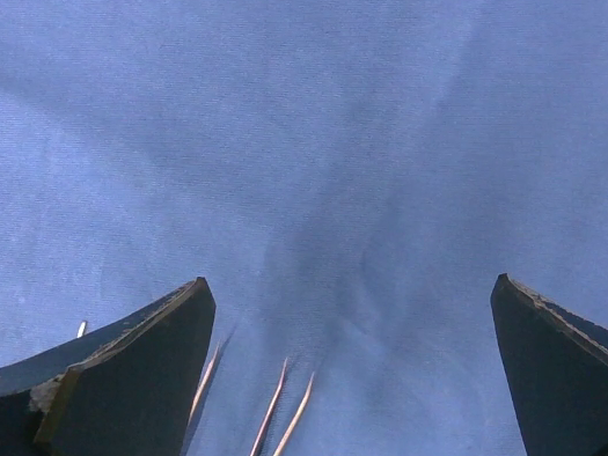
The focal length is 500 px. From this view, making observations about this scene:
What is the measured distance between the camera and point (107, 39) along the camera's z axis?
185mm

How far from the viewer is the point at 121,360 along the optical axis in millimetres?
95

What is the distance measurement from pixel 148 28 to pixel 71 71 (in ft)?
0.101

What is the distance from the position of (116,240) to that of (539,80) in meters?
0.172

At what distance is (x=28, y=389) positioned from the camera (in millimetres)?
74

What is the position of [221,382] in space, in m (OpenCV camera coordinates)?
(-0.031, 0.059, 0.194)

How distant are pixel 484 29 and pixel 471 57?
1.2 cm

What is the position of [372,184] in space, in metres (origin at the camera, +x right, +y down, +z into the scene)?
(0.027, -0.017, 0.191)

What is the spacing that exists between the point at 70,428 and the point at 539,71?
19.2 cm

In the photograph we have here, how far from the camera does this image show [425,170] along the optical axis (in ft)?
0.626

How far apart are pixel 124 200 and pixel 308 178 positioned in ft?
0.220

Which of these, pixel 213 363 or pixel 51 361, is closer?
pixel 51 361

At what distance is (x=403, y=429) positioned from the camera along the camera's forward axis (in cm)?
19.8

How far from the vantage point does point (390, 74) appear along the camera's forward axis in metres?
0.188

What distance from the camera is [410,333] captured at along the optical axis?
19.5cm

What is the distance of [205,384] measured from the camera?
0.194 metres

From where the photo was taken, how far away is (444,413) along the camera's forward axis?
198 millimetres

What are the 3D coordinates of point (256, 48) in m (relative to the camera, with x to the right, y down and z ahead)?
(-0.017, -0.066, 0.186)

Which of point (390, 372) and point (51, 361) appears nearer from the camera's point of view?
point (51, 361)

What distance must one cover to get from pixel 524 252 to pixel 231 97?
0.129m
